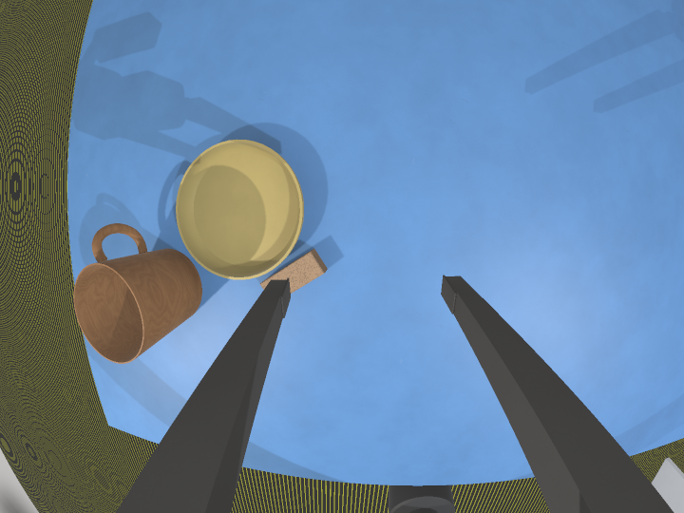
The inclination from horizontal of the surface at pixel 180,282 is 88°.
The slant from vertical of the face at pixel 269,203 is 90°.
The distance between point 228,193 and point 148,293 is 124 millimeters.
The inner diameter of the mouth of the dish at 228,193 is 126 millimeters.
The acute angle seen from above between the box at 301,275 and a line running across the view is 32°.
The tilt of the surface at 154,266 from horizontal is 88°.
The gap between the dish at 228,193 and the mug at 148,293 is 18 millimeters.
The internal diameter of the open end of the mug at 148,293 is 89 millimeters.
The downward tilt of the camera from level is 78°.
